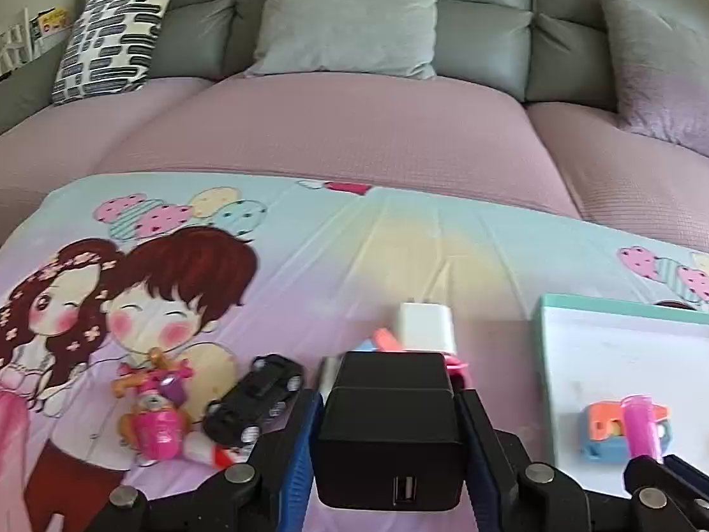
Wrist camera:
The black charger is the target. Which way does the black toy car have to move in the image to reach it, right or left?
right

Would you say the black toy car is farther from the viewer than the black charger, or closer to the viewer?
farther

Is the black charger thinner than 26 mm in width?
no

